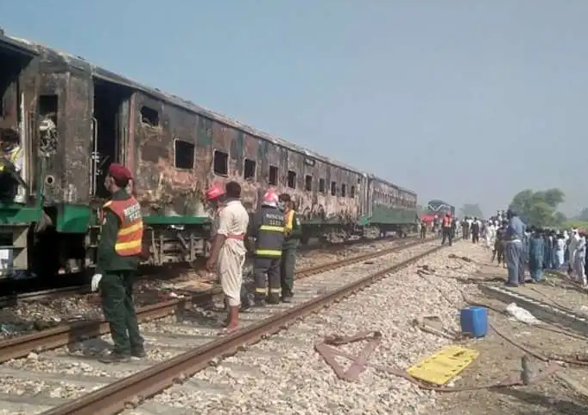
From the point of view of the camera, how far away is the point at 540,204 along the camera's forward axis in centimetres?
6734

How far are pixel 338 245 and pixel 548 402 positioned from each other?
69.3 feet

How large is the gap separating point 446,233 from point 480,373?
2678 cm

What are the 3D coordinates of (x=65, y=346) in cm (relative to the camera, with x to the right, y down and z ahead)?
(-225, 136, 611)

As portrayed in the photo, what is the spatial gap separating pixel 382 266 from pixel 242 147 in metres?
5.74

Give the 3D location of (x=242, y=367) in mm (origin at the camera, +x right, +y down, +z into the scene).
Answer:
(-479, 1479, 5746)

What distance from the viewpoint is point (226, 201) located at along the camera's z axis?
7323 millimetres

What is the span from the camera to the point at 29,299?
8260mm

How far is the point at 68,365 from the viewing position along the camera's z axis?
214 inches

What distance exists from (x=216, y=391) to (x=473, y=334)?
471 centimetres

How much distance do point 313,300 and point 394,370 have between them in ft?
11.1

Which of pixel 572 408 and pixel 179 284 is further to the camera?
pixel 179 284

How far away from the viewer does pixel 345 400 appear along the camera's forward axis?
16.6 feet

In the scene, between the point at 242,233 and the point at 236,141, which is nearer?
the point at 242,233

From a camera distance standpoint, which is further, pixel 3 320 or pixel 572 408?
pixel 3 320

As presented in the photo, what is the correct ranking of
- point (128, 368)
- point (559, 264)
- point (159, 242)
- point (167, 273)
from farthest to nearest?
point (559, 264) → point (167, 273) → point (159, 242) → point (128, 368)

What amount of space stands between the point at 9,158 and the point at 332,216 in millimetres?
15667

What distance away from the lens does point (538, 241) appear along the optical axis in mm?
16747

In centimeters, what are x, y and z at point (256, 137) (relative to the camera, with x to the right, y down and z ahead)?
(-89, -169, 1497)

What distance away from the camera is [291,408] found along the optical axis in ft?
15.5

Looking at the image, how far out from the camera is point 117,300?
5.52 metres

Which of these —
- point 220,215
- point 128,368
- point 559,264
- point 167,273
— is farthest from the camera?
point 559,264

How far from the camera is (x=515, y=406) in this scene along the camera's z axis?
5.50m
